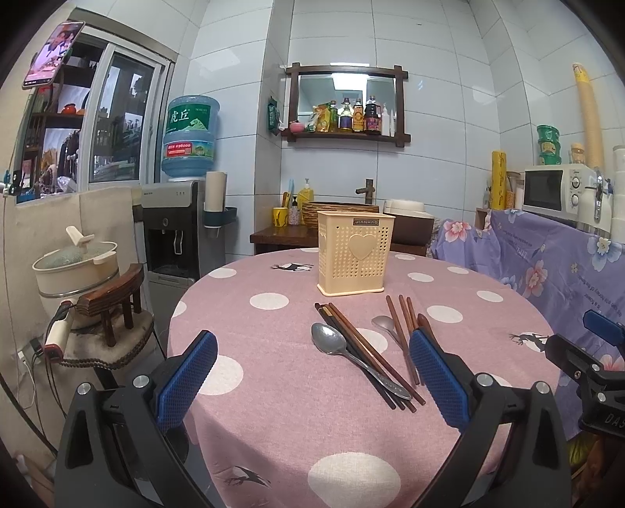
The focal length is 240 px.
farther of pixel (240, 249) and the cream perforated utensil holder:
pixel (240, 249)
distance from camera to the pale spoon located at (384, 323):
34.5 centimetres
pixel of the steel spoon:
(332, 341)
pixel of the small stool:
(124, 337)
